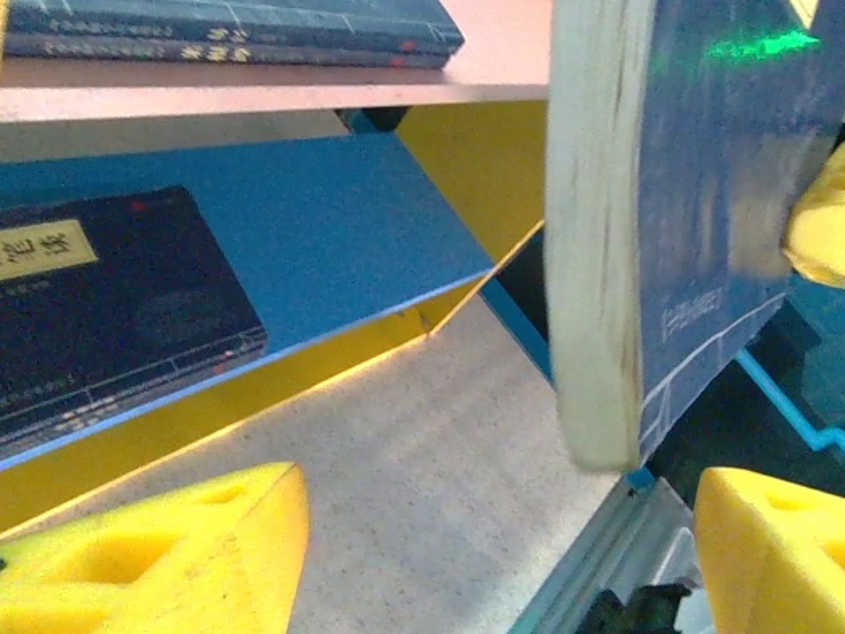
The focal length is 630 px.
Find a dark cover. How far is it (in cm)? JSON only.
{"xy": [79, 342], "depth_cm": 35.5}
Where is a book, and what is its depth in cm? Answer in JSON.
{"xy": [726, 16], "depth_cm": 10.4}
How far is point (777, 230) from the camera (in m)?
0.200
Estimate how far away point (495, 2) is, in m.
0.397
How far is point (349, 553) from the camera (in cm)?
55.1
